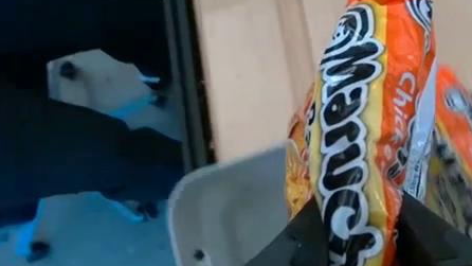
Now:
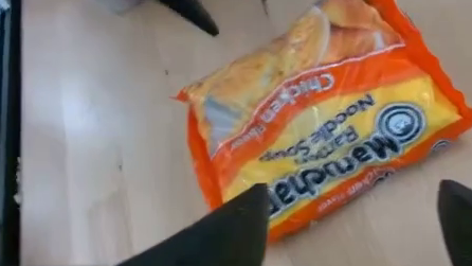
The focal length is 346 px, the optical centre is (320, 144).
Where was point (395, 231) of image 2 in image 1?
out of view
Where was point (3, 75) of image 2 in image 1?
out of view
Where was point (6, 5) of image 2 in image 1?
out of view
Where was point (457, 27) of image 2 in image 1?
out of view
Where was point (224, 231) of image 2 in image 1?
on the gripper
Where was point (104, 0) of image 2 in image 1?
out of view
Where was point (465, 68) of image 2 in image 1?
out of view
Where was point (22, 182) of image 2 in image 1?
out of view
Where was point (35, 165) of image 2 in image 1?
out of view
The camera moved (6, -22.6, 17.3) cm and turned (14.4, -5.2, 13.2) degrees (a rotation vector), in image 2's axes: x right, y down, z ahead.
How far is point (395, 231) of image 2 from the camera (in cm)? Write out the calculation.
In image 1: out of view, so can't triangulate
Depth: about 16.4 cm
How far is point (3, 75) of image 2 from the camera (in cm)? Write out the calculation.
In image 1: out of view, so can't triangulate
Depth: about 31.9 cm
